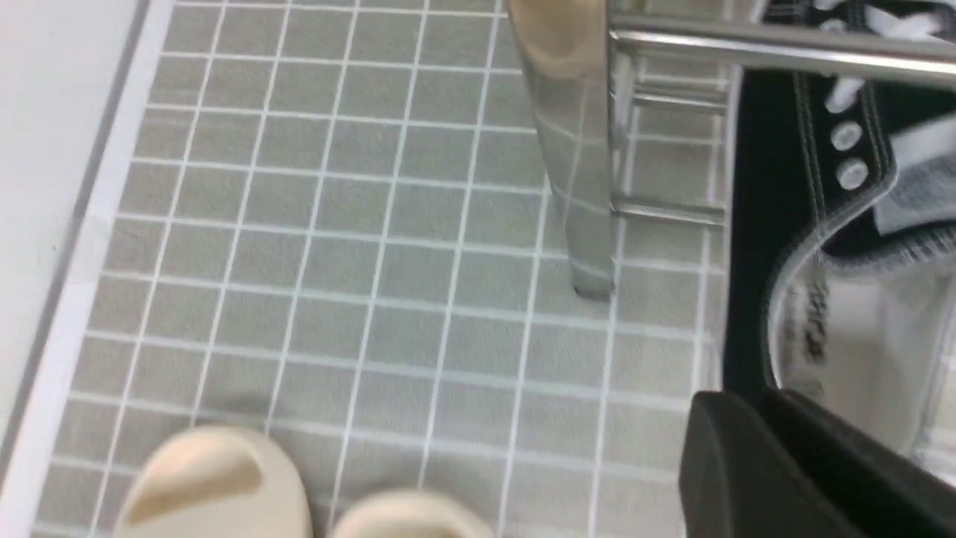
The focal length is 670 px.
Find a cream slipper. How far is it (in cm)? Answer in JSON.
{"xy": [217, 488], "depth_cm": 37.9}
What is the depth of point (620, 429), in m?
0.369
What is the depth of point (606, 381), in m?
0.376
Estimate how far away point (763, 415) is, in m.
0.106
